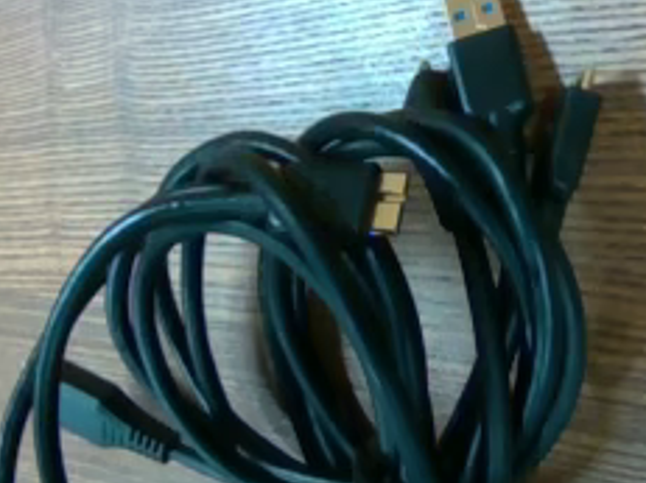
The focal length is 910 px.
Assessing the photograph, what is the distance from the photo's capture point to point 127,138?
11.24 inches

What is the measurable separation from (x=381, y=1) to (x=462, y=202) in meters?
0.071

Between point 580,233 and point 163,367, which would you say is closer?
point 580,233

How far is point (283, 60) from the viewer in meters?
0.242

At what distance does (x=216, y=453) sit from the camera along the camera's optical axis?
21.6 cm

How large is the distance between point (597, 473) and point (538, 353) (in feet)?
0.133

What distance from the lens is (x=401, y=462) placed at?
6.66 inches

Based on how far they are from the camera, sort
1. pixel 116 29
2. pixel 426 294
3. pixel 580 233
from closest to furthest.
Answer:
1. pixel 580 233
2. pixel 426 294
3. pixel 116 29

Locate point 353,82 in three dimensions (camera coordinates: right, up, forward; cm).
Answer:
(0.8, 3.9, 22.6)

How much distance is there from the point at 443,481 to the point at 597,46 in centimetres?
9.3

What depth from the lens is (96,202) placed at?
0.972 feet

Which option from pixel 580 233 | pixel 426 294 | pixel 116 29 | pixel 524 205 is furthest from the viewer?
pixel 116 29

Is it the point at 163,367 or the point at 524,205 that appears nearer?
the point at 524,205

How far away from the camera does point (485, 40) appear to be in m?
0.190

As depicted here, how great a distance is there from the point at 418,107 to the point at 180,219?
0.055 meters

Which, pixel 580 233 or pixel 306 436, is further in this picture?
pixel 306 436

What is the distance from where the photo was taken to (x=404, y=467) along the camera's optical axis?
0.170m

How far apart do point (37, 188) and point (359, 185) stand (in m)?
0.173

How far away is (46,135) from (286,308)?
13.6 cm

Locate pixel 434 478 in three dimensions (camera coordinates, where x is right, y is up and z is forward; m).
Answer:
(0.021, -0.045, 0.167)

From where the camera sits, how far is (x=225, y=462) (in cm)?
21.5

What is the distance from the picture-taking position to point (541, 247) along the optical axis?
0.532ft

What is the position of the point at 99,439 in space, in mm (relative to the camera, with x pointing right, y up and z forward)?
(-64, -57, 265)
